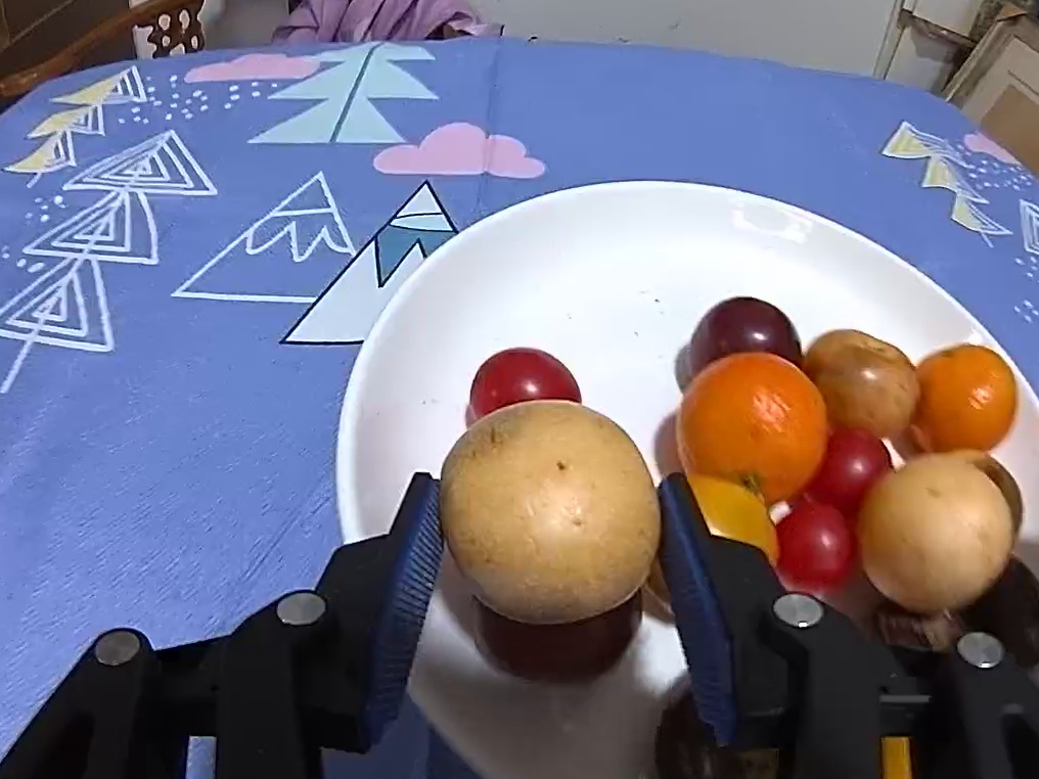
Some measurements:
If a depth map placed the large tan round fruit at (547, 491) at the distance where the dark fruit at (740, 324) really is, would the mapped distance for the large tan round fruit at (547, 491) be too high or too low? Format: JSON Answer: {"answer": "too high"}
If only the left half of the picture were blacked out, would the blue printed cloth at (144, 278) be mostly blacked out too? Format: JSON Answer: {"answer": "yes"}
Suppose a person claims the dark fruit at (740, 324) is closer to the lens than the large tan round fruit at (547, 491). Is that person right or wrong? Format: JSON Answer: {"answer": "wrong"}
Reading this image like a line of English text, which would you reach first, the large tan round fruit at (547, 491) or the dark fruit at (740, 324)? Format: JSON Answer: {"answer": "the large tan round fruit"}
